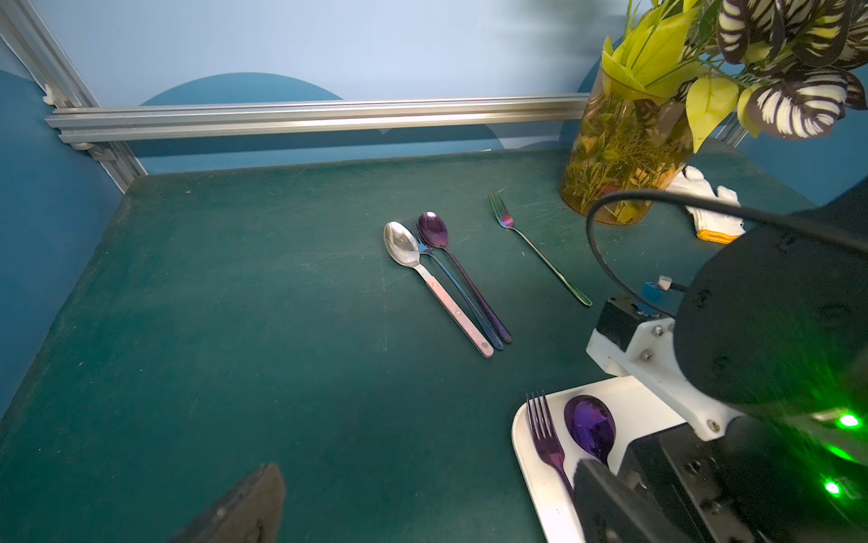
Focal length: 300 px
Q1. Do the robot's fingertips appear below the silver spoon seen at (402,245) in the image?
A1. Yes.

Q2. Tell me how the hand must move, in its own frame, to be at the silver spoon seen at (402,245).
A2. Move 3.3 cm to the left, 3.9 cm down and 30.2 cm forward.

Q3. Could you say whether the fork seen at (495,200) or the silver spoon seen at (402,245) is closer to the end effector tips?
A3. The silver spoon, it's closer.

